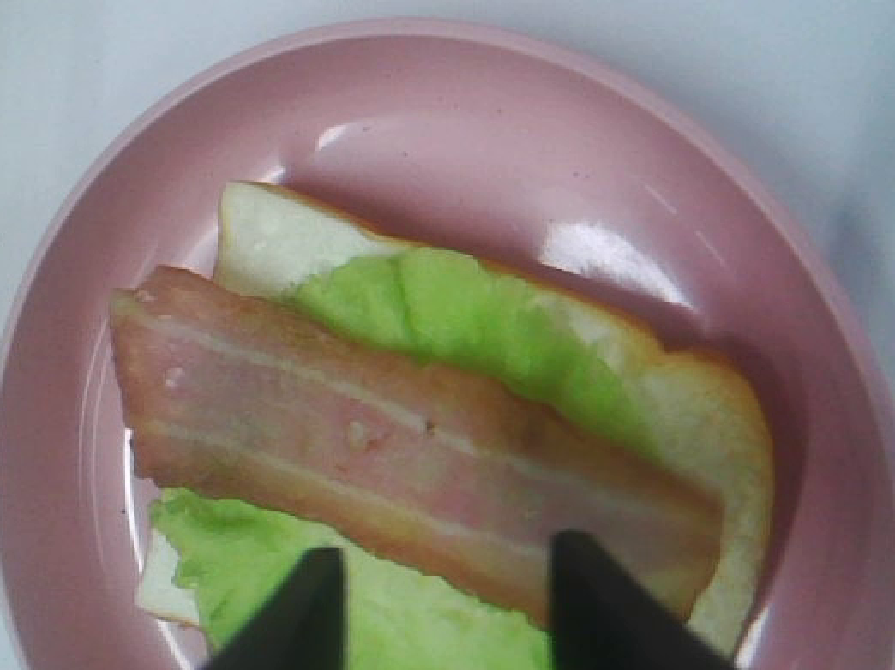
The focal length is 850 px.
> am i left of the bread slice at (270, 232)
no
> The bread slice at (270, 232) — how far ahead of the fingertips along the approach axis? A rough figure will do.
9 cm
